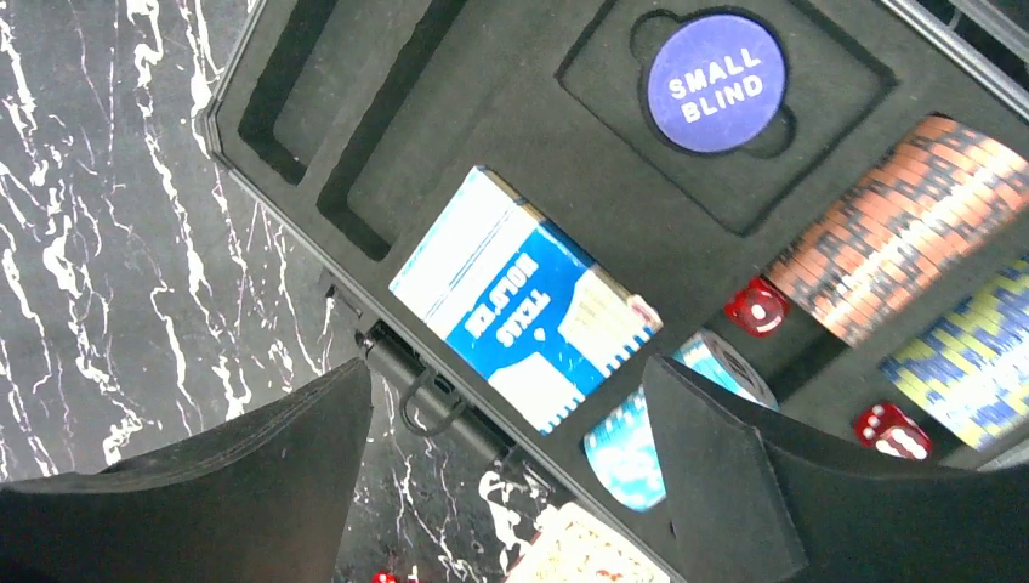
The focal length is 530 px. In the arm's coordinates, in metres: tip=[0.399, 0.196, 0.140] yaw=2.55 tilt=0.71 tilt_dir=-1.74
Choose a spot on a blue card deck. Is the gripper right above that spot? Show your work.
Blue card deck: at (522, 299)
Going straight down, the gripper lands at: (554, 316)
Gap right in the image ≈ -0.013 m
Gap up in the image ≈ 0.005 m
Image right, in the arm's axes = (cos(yaw), sin(yaw)) = (cos(2.55), sin(2.55)) = (-0.830, 0.558)
Image up, in the arm's axes = (-sin(yaw), cos(yaw)) = (-0.558, -0.830)
Move = gap right × image right + gap up × image up = -0.013 × (-0.830, 0.558) + 0.005 × (-0.558, -0.830) = (0.008, -0.011) m
Target = tip + move = (0.399, 0.196) + (0.008, -0.011) = (0.407, 0.185) m
Length of the move = √(0.008² + (-0.011)²) = 0.014 m
Lined up (within 0.02 m)? 0.014 < 0.02, so yes
